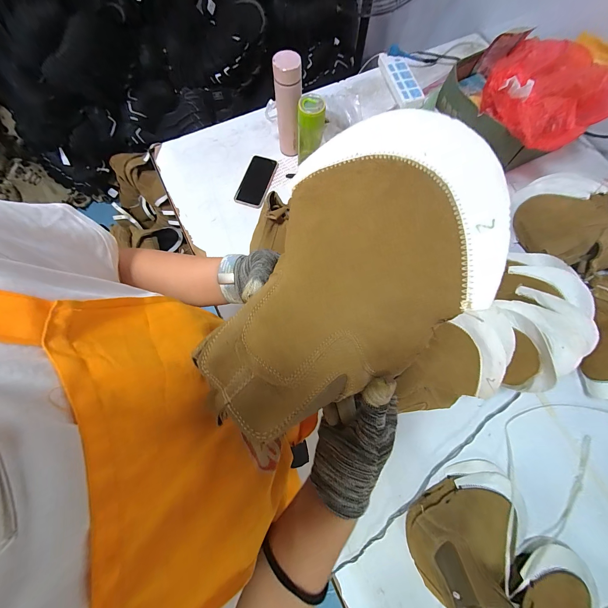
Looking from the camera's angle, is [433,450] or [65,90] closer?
[433,450]

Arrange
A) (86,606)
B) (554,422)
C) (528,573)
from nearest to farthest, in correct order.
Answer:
(86,606) → (528,573) → (554,422)

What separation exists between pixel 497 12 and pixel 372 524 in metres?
1.845

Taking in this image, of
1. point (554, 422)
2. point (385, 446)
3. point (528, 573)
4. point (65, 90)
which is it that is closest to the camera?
point (385, 446)

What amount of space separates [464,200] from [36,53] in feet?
6.425

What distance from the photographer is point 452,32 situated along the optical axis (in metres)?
1.164

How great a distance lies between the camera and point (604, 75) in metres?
0.659

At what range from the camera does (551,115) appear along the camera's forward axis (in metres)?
0.639

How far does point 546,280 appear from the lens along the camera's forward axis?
54.5cm

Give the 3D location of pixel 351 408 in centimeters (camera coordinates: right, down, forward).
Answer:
(4.8, 10.6, 27.2)

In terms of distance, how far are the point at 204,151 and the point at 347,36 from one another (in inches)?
49.60

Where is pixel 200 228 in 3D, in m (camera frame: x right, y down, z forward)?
(-0.285, -0.207, 0.740)

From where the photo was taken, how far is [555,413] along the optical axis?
608mm

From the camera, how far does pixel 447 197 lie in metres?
0.188

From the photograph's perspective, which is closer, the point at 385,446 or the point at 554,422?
the point at 385,446

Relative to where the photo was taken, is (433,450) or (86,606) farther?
(433,450)

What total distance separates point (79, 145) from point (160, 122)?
437mm

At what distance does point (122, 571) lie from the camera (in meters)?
0.144

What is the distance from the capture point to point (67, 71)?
3.897ft

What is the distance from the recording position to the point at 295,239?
21.6cm

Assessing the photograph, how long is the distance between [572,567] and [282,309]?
2.552 feet

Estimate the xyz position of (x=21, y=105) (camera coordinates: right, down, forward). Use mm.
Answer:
(-1354, -951, 1287)

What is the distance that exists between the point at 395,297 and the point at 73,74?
5.941ft
